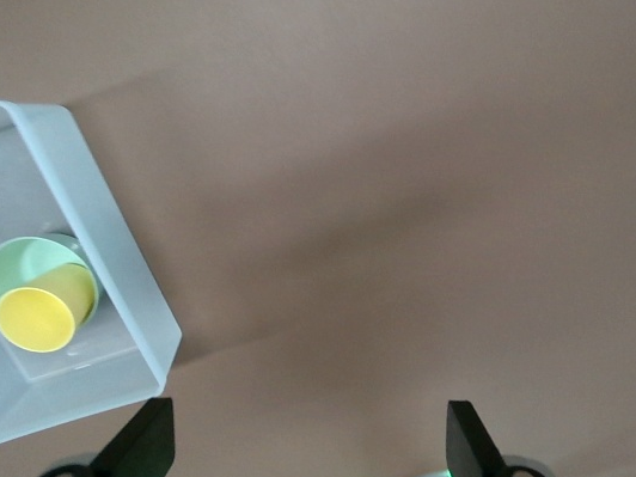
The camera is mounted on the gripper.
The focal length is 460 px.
How much distance separates the camera from point (x=136, y=43)? 0.476 meters
Distance, point (x=633, y=140) to point (x=324, y=419)? 0.515 meters
How far is point (x=324, y=419) from me, looking through this camera? 0.636 meters
Say the depth of point (x=152, y=282). 0.561 meters
